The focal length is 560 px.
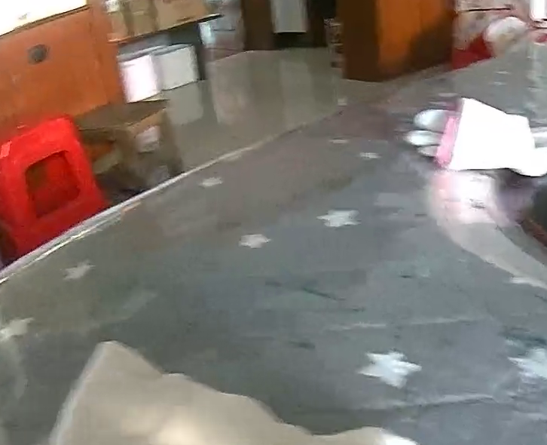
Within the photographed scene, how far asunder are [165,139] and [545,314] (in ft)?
6.334

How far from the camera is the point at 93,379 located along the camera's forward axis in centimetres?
20.5

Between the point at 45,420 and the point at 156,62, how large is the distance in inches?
152.89

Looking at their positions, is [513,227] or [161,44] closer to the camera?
[513,227]

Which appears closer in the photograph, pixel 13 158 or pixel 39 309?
pixel 39 309

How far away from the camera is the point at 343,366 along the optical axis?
9.61 inches

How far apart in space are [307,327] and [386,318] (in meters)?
0.040

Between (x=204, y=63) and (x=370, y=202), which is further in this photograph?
(x=204, y=63)

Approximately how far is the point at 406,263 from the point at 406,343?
0.230 ft

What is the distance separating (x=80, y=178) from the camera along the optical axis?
1801mm

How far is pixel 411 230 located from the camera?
1.138 feet

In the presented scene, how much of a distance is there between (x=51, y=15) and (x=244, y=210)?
6.291 ft

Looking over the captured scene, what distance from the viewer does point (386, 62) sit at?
3331 mm

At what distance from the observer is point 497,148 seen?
405 millimetres

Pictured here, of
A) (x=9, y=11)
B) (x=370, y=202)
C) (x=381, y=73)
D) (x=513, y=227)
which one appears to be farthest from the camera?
(x=381, y=73)

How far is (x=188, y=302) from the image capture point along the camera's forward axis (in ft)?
1.029

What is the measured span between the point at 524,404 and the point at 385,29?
3.338 meters

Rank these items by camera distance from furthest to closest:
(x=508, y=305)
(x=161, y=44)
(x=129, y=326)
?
(x=161, y=44)
(x=129, y=326)
(x=508, y=305)

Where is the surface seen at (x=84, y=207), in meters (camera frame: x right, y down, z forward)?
(-0.637, -0.074, 1.824)

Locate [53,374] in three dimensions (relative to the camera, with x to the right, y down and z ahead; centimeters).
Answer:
(-12.0, 7.4, 27.7)

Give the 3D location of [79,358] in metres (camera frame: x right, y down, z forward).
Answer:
(-0.107, 0.068, 0.285)

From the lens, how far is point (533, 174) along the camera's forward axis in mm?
404

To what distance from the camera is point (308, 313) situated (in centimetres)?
28.4
